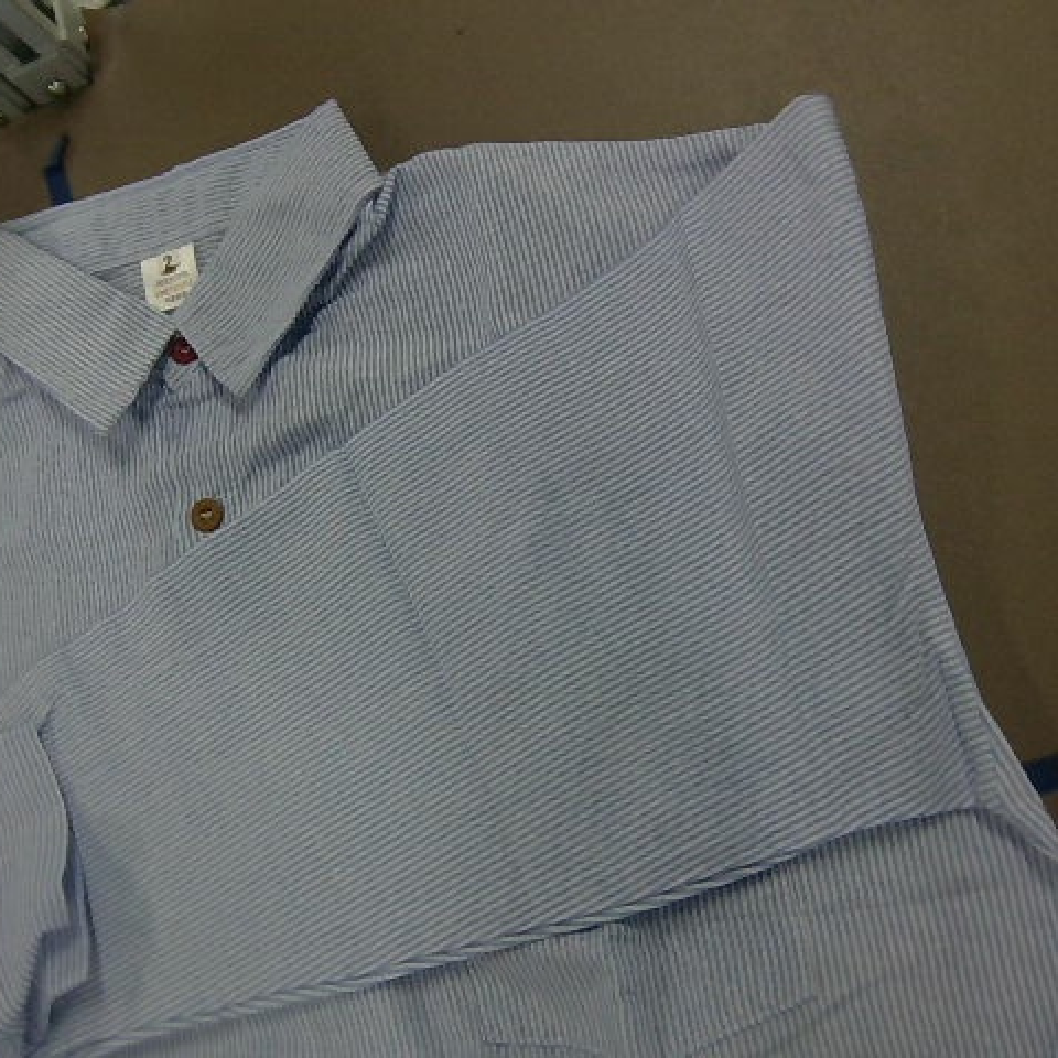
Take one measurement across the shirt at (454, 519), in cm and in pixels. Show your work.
True span ≈ 28.8 cm
Opposite edges: (452, 151), (458, 964)
Apparent span = √((458 − 452)² + (964 − 151)²) = 813 px
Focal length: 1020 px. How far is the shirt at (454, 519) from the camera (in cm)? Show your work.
Distance from the camera = focal length × true span / apparent span = 1020 × 28.8 / 813 = 36.1 cm
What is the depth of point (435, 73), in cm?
40.1
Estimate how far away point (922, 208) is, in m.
0.338
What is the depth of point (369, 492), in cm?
37.0
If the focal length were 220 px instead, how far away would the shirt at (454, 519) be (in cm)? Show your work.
Distance from the camera = focal length × true span / apparent span = 220 × 28.8 / 813 = 7.8 cm
